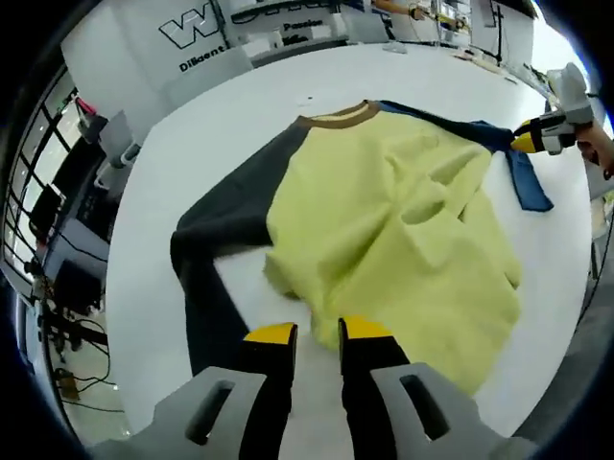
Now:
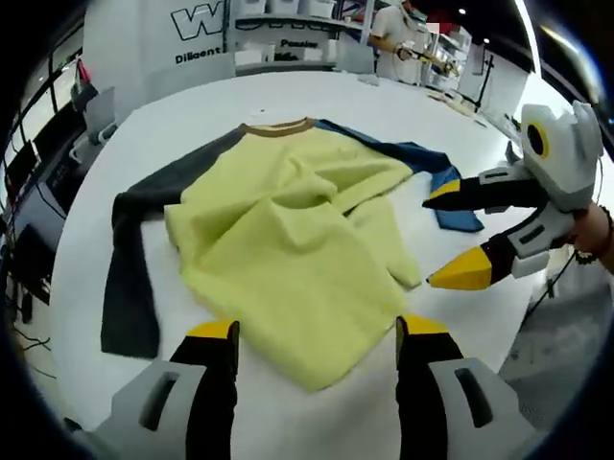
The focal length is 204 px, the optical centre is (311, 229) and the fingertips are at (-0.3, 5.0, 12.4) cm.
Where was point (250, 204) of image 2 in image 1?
[377, 228]
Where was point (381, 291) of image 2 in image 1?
[503, 298]
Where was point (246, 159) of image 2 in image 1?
[325, 161]
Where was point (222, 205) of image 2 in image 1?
[345, 236]
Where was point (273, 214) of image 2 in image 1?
[408, 236]
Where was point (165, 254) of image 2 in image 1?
[265, 298]
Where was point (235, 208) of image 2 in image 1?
[362, 237]
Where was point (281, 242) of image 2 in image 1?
[419, 267]
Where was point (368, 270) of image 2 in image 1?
[492, 279]
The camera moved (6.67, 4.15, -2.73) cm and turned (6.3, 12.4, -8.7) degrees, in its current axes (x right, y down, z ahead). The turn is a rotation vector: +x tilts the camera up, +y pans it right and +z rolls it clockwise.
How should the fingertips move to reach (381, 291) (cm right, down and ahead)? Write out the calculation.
In image 1: (503, 298)
Lens distortion: too large to triangulate
Depth: about 15.9 cm
Right of the camera: about 5.9 cm
Down from the camera: about 5.2 cm
From the fingertips = (right, down, depth) - fingertips = (5.9, 5.2, 15.9) - (-0.3, 5.0, 12.4) = (6.2, 0.2, 3.5) cm
Is that point where the fingertips would close? no
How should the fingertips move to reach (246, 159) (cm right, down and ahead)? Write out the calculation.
In image 1: (325, 161)
Lens distortion: too large to triangulate
Depth: about 25.5 cm
Right of the camera: about -8.9 cm
Down from the camera: about -9.6 cm
From the fingertips = (right, down, depth) - fingertips = (-8.9, -9.6, 25.5) - (-0.3, 5.0, 12.4) = (-8.6, -14.6, 13.1) cm
Is that point where the fingertips would close? no
